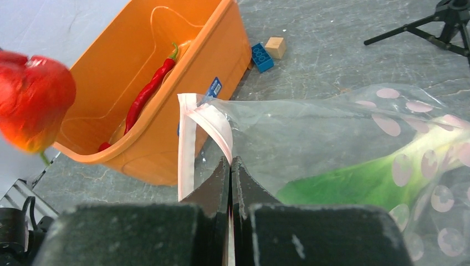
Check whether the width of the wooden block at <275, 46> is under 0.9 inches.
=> no
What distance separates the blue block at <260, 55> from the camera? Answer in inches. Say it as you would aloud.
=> nineteen inches
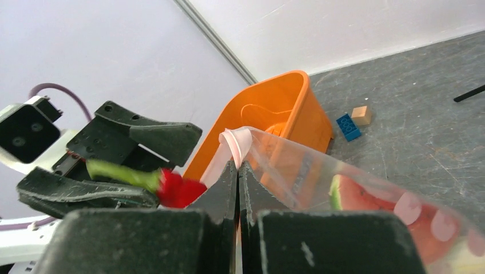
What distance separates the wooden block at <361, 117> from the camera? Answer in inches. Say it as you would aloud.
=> twenty inches
